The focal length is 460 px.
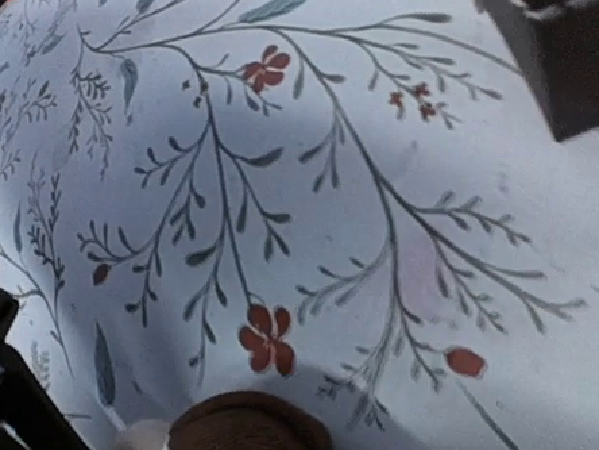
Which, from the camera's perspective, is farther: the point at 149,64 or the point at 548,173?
the point at 149,64

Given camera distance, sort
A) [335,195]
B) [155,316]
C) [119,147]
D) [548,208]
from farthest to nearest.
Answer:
[119,147] > [155,316] > [335,195] > [548,208]

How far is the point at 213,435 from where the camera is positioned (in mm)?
88

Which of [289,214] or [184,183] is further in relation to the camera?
[184,183]

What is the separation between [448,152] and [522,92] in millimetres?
20

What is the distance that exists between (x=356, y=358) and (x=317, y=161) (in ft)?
0.154

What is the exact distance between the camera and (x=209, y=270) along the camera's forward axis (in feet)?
0.403

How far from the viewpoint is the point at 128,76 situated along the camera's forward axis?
0.167m

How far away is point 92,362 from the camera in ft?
0.486

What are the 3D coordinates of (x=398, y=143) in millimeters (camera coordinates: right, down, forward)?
(22, -18, 99)

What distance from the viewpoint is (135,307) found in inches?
5.45

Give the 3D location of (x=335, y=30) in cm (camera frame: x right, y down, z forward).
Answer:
(0.9, -5.1, 11.4)

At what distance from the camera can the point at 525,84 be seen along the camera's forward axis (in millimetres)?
85

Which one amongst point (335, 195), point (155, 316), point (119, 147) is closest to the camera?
point (335, 195)

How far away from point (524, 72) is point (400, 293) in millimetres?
53

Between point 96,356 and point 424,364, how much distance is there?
0.115 metres

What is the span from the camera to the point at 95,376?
0.146 metres

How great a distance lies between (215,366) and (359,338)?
0.141ft

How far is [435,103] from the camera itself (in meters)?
0.096

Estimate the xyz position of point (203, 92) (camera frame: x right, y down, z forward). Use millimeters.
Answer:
(-30, -42, 138)

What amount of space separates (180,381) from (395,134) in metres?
0.088

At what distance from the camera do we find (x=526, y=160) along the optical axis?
83 mm

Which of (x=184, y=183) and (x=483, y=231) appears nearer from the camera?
(x=483, y=231)
